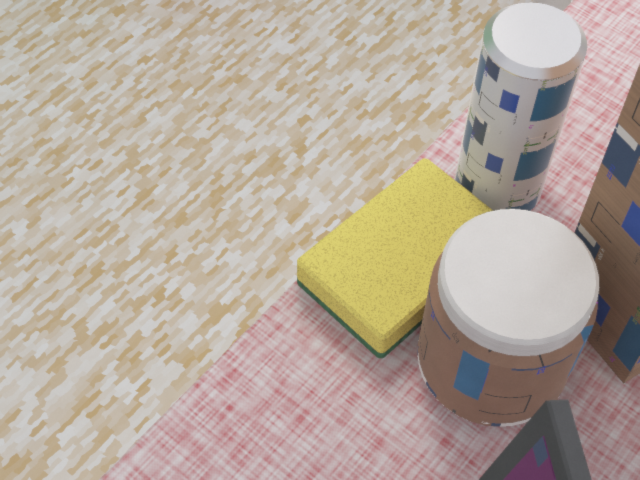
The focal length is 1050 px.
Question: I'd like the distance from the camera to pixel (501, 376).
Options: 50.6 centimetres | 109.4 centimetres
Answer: 50.6 centimetres

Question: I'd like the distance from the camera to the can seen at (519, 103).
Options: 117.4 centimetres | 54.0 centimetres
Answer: 54.0 centimetres

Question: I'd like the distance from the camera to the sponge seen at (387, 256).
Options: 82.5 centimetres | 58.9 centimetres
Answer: 58.9 centimetres

